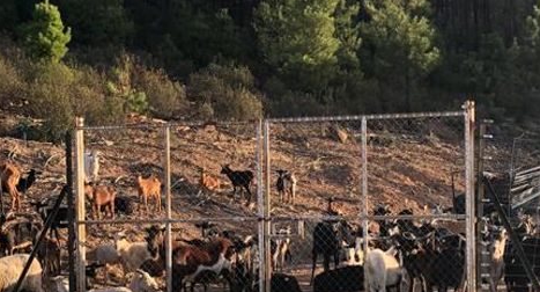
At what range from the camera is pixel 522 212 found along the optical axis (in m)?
20.7

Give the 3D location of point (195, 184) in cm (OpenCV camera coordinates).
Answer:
(-196, 101, 2133)

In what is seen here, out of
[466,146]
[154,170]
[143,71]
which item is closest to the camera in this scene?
[466,146]

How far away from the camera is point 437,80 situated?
46332mm

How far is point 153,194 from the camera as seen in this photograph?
59.7 feet

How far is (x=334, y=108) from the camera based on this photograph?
3905cm

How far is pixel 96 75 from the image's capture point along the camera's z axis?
3498cm

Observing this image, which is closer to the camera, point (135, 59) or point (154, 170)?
point (154, 170)

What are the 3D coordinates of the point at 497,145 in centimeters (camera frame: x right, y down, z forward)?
(1029, -5, 3686)

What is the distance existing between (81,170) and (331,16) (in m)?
29.6

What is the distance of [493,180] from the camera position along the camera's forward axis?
2003 centimetres

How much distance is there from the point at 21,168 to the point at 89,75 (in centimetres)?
1582

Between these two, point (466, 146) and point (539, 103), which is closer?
point (466, 146)

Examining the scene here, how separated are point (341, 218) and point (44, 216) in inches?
260

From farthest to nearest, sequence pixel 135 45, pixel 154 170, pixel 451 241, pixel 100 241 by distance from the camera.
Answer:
pixel 135 45 > pixel 154 170 > pixel 100 241 > pixel 451 241

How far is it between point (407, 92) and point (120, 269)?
27778 mm

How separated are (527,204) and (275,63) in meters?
19.2

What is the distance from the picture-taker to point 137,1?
167 feet

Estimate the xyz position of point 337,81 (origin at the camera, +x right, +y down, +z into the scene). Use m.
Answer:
(3.33, -3.21, 40.21)

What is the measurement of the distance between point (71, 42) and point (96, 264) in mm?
28844

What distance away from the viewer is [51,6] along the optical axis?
36.8 m

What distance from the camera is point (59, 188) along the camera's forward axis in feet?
59.5

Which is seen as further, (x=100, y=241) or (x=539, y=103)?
(x=539, y=103)
